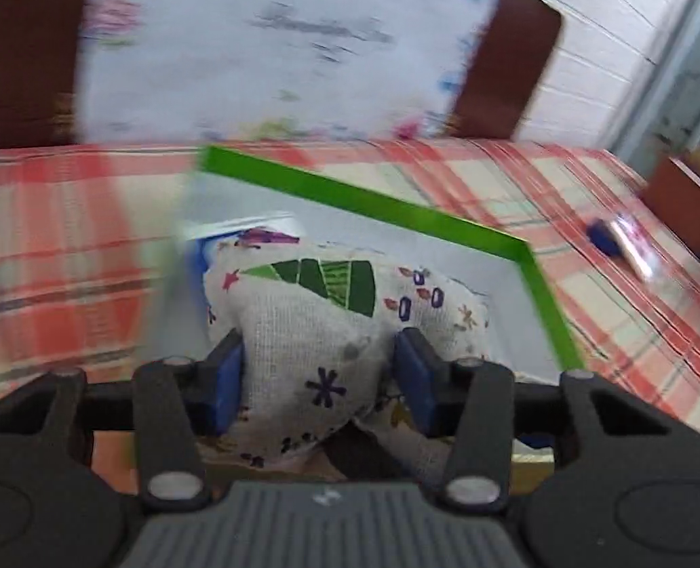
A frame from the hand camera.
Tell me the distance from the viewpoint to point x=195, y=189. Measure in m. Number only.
0.326
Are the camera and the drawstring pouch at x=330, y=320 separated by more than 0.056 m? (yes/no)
Yes
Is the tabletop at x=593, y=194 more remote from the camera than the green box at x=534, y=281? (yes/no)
Yes
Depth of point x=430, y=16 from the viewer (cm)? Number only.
50.8
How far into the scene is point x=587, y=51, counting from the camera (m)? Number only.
0.796
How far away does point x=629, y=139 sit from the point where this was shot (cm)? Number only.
115.3
